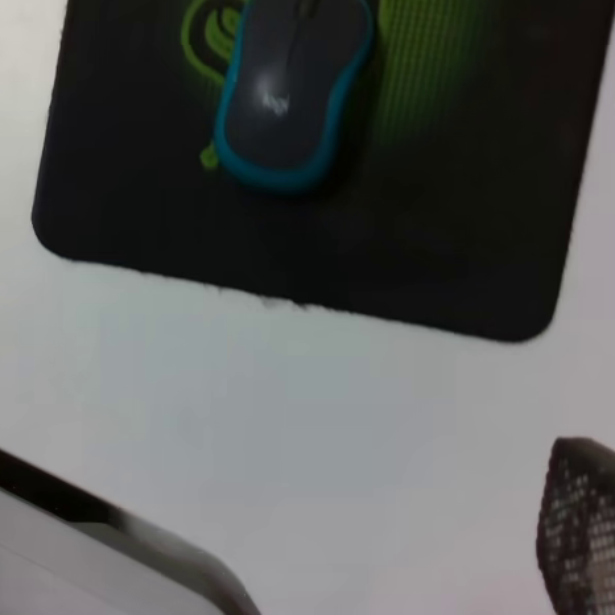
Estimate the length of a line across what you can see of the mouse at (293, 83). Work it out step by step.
Actual size ~ 5.3 cm
Edge pixels: (228, 67), (347, 97)
Size in pixels = sqrt((347 - 228)**2 + (97 - 67)**2) = 123 px
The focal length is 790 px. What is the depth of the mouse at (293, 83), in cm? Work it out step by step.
Distance = focal length * actual size / size in pixels = 790 * 5.3 / 123 = 34.0 cm
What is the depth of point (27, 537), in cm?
61.4
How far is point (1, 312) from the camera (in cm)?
40.2
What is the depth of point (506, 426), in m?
0.36
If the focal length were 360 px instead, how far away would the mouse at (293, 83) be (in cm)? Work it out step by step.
Distance = focal length * actual size / size in pixels = 360 * 5.3 / 123 = 15.5 cm
